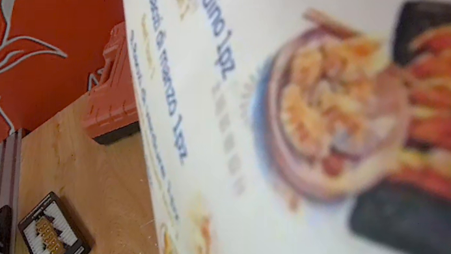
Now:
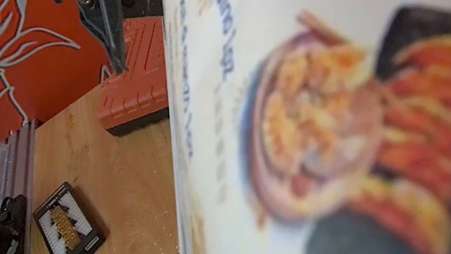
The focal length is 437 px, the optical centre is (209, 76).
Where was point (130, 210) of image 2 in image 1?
[116, 219]
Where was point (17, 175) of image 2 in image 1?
[3, 185]
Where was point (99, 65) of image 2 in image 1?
[87, 73]
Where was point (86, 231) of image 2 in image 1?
[71, 241]
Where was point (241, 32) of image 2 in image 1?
moved
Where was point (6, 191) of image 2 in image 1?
out of view
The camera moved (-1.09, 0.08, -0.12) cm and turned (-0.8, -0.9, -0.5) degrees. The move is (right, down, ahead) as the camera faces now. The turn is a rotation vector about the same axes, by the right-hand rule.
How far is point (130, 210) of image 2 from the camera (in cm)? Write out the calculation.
Match in image 1: (116, 219)
Lens distortion: small, but non-square pixels can throw off triangulation
Estimated depth ≈ 61.1 cm
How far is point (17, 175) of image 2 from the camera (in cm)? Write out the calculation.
Match in image 1: (3, 185)
Lens distortion: small, but non-square pixels can throw off triangulation
Estimated depth ≈ 81.4 cm
